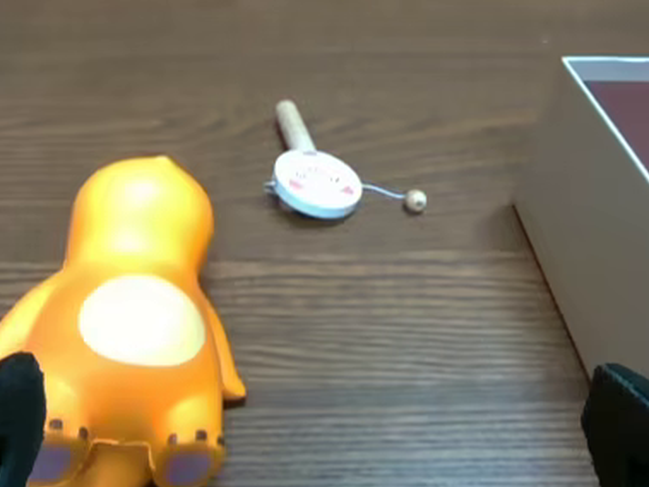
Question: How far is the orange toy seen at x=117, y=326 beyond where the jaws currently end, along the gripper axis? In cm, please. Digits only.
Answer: 6.0

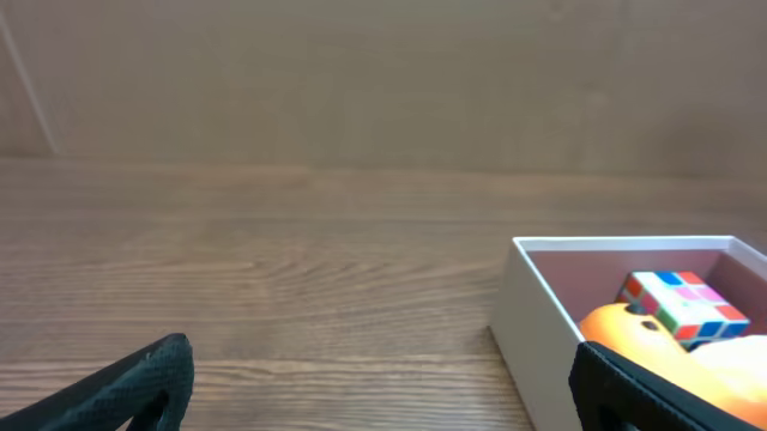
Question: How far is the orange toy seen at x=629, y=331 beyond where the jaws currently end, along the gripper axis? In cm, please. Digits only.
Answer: 12.1

